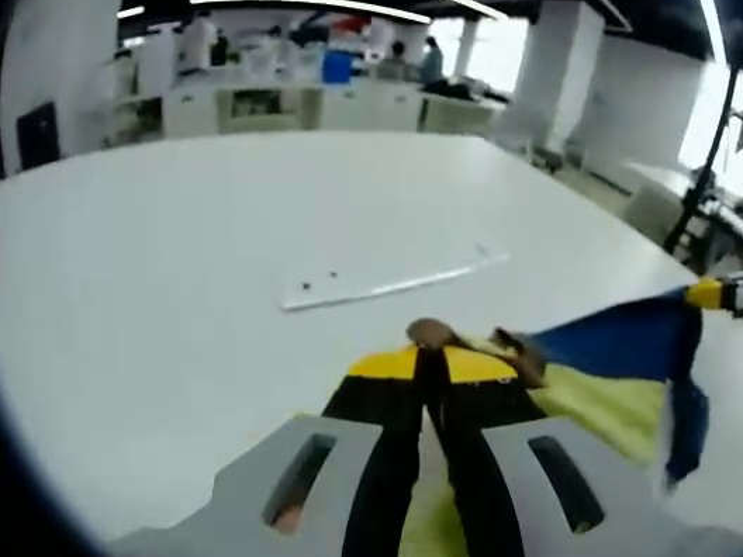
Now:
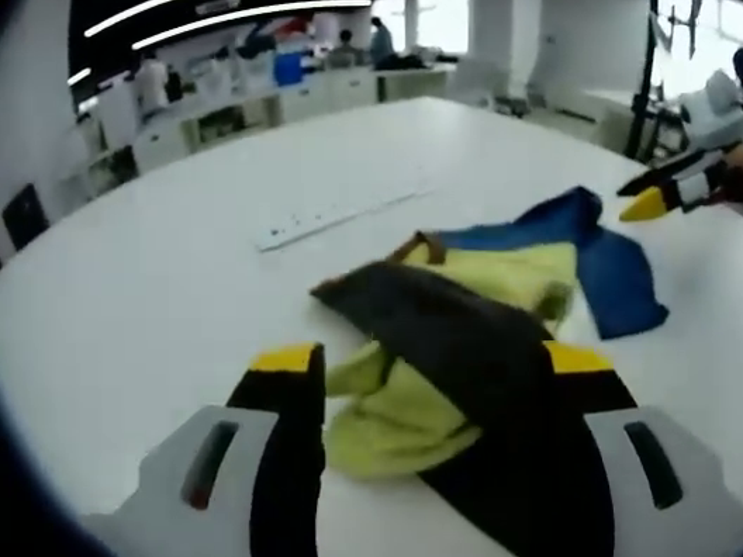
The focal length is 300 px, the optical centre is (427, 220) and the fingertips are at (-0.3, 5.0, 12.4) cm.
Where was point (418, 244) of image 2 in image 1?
[504, 346]
